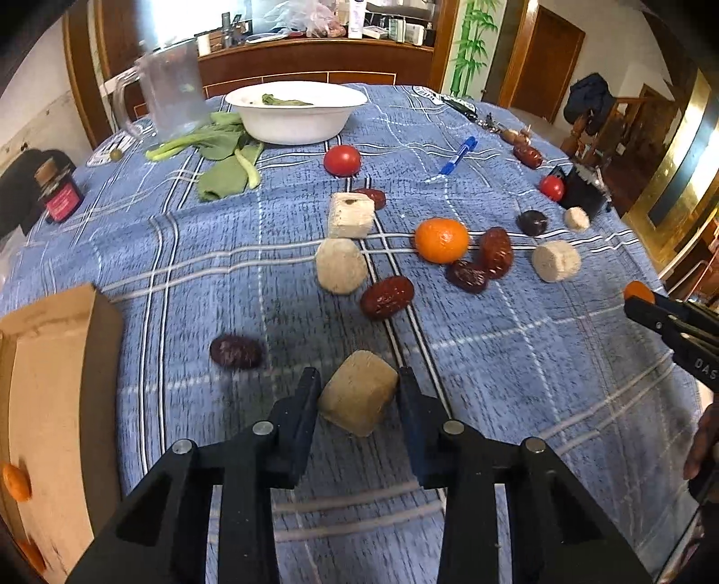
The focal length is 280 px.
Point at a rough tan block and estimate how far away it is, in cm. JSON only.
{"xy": [358, 393], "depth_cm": 10.4}
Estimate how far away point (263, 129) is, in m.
0.219
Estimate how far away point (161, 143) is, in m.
0.250
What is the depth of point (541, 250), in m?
0.175
